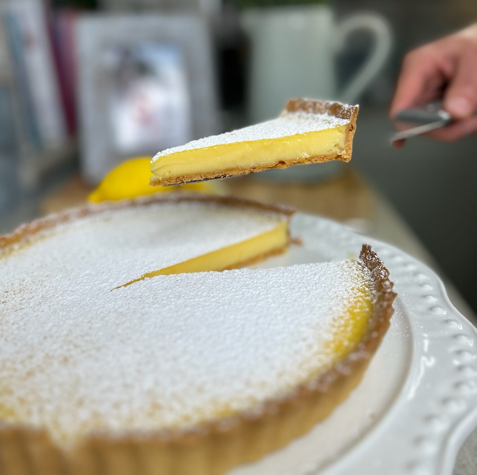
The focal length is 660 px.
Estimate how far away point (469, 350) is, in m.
0.387
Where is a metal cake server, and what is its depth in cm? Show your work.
Location: (420, 120)
Opposite edges: (390, 137), (448, 112)
Span in pixels = sqrt((448 - 390)^2 + (137 - 112)^2) = 63 px
Physical span ≈ 5.1 cm
Distance = focal length * physical span / span in pixels = 660 * 5.1 / 63 = 53.4 cm
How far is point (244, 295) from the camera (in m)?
0.419
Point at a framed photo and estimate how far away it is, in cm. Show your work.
Location: (141, 87)
Opposite edges: (88, 182), (181, 15)
Span in pixels = sqrt((181 - 88)^2 + (182 - 15)^2) = 191 px
Physical span ≈ 22.0 cm
Distance = focal length * physical span / span in pixels = 660 * 22.0 / 191 = 76.0 cm
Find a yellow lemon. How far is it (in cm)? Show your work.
Location: (136, 183)
Opposite edges: (98, 185), (211, 183)
Span in pixels = sqrt((211 - 98)^2 + (185 - 183)^2) = 113 px
Physical span ≈ 10.3 cm
Distance = focal length * physical span / span in pixels = 660 * 10.3 / 113 = 60.2 cm
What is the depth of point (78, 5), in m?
0.852
